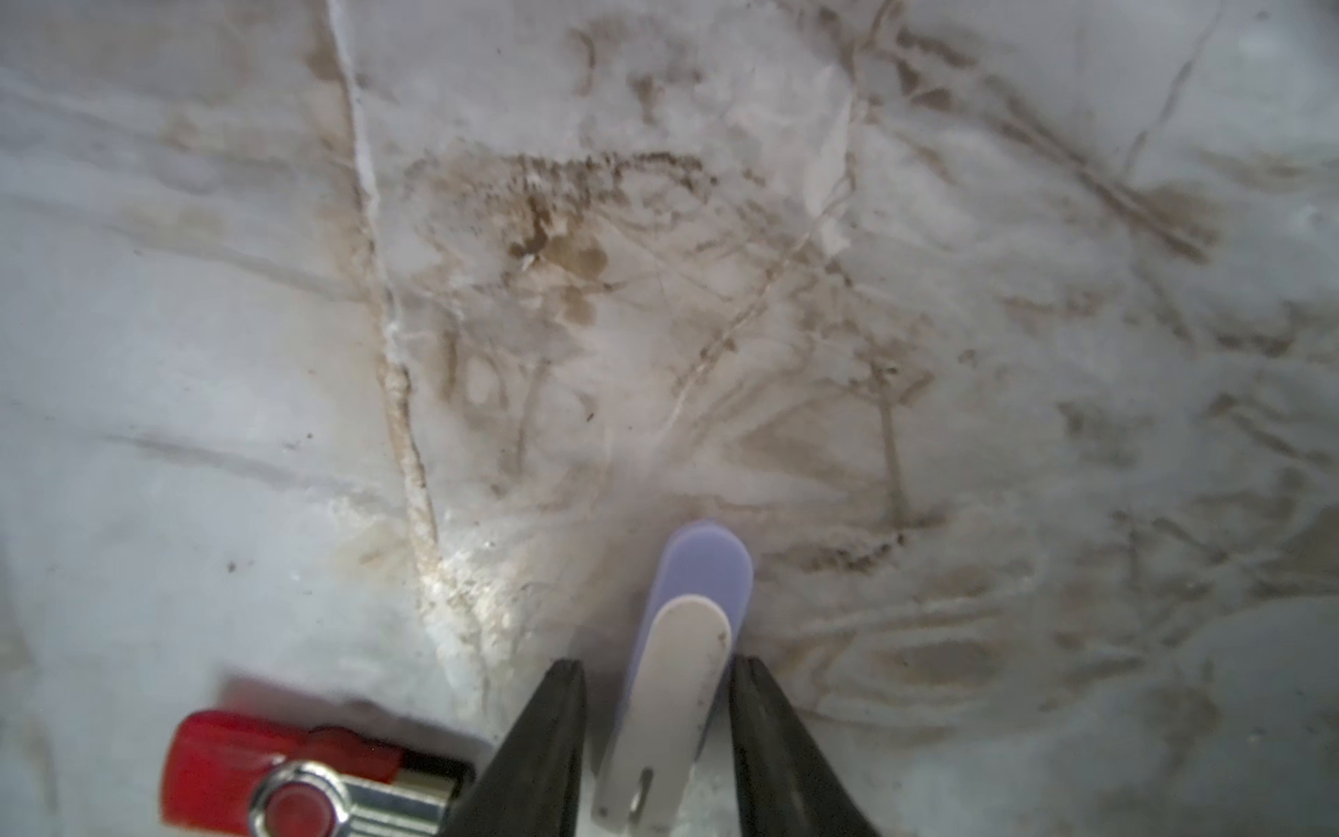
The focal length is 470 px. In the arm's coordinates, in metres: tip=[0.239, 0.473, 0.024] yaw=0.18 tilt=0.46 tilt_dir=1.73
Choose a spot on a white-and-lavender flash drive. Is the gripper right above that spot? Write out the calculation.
White-and-lavender flash drive: at (681, 688)
Going straight down, the gripper lands at: (663, 684)
Offset right in the picture ≈ 0.003 m
Offset up in the picture ≈ 0.004 m
Picture right, in the arm's axes = (cos(yaw), sin(yaw)) = (cos(0.18), sin(0.18)) = (0.984, 0.179)
Picture up, in the arm's axes = (-sin(yaw), cos(yaw)) = (-0.179, 0.984)
Move = offset right × picture right + offset up × picture up = 0.003 × (0.984, 0.179) + 0.004 × (-0.179, 0.984) = (0.002, 0.004) m
New position = tip + move = (0.239, 0.473) + (0.002, 0.004) = (0.241, 0.477) m
Length of the move = √(0.002² + 0.004²) = 0.004 m
Lined up (within 0.02 m)? 0.004 < 0.02, so yes
